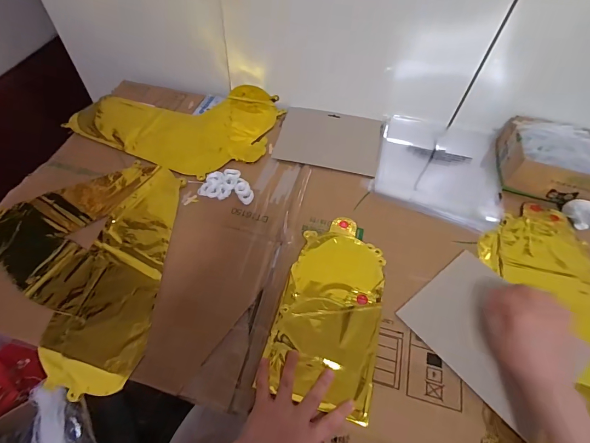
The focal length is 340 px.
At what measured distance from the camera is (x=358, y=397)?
428 mm

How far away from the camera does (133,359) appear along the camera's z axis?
0.430m

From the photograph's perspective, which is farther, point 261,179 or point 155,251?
point 261,179

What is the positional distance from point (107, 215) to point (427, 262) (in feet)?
1.727

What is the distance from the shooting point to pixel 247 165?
63.7 cm

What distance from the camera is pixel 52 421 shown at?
77.8cm

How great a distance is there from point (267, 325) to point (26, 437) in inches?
31.74

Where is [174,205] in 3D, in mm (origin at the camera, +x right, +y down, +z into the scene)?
(-207, -27, 569)

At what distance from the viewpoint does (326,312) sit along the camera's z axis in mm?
481

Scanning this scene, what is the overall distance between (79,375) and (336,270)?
380 mm

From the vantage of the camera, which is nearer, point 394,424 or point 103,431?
point 394,424

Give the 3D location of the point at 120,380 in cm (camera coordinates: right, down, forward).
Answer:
(-22.5, 20.5, 42.2)

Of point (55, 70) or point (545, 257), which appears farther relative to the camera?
point (55, 70)

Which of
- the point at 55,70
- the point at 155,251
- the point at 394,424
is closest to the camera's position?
the point at 394,424

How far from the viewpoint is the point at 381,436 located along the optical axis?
1.351 ft

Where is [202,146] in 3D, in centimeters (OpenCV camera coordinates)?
(-19.2, -15.5, 69.4)

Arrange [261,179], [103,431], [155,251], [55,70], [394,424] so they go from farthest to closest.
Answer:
1. [103,431]
2. [55,70]
3. [261,179]
4. [155,251]
5. [394,424]

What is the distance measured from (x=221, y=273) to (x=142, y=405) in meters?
0.815

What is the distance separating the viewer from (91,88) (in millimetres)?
933

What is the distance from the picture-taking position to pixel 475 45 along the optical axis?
0.596 metres

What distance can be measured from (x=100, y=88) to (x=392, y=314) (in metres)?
0.988

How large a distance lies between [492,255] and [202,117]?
23.85 inches

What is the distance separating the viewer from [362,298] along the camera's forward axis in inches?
19.11
